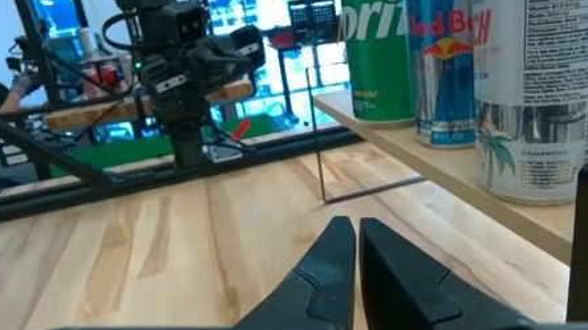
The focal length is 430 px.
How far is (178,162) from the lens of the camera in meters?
0.743

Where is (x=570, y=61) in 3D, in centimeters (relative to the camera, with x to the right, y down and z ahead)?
(11.1, -4.2, 16.6)

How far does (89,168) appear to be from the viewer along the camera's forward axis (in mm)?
712

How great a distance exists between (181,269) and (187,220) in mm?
122

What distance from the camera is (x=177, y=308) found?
41.2 cm

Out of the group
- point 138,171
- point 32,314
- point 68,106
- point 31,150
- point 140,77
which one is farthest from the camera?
point 68,106

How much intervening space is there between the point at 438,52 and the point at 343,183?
385mm

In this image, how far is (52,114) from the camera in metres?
1.679

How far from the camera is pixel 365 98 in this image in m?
0.341

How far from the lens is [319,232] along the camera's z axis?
0.505m

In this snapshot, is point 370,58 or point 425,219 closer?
point 370,58

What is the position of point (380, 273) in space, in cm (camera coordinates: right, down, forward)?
(1.6, 2.0, 8.1)

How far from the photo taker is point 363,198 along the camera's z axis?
57.3 cm

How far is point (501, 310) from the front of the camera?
0.200 ft

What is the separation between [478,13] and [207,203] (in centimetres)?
51.7

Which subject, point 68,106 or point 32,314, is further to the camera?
point 68,106

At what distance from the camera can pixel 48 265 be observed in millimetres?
537

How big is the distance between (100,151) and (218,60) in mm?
1159

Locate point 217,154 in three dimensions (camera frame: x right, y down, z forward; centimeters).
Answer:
(-13.3, -1.8, 76.7)

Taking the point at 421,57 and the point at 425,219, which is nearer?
the point at 421,57

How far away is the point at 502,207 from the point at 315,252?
0.148 m

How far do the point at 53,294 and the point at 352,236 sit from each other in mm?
480

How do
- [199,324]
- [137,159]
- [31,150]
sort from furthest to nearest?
[137,159]
[31,150]
[199,324]
